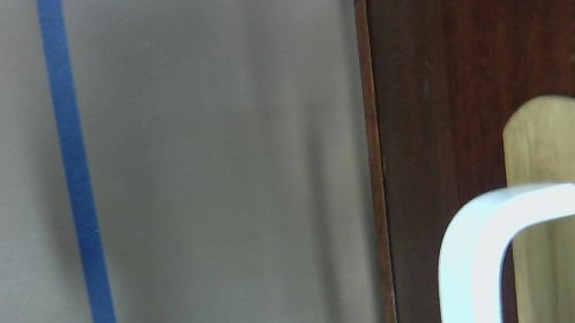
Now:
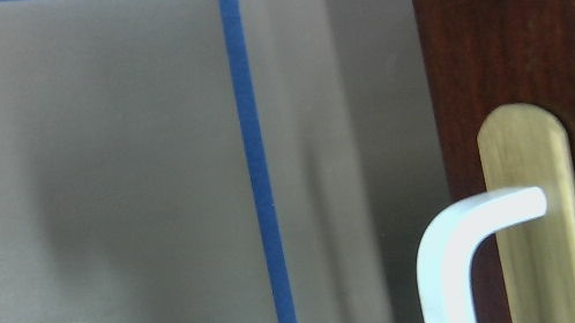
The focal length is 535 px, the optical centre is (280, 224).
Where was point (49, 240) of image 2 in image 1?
out of view
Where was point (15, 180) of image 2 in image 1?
out of view
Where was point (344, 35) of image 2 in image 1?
[190, 44]
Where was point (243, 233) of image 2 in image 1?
[60, 261]
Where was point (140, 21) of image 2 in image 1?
out of view
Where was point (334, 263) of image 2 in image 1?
[170, 295]
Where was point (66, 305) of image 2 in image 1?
out of view
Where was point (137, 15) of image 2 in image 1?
out of view
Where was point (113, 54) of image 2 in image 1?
out of view
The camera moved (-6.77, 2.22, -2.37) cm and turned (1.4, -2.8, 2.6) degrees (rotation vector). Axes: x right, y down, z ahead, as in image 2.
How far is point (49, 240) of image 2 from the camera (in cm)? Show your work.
Same point in image 1: out of view, so can't triangulate
Depth by eye: about 24.3 cm
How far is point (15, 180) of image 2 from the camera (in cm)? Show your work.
Same point in image 1: out of view, so can't triangulate
Depth by eye: about 23.8 cm
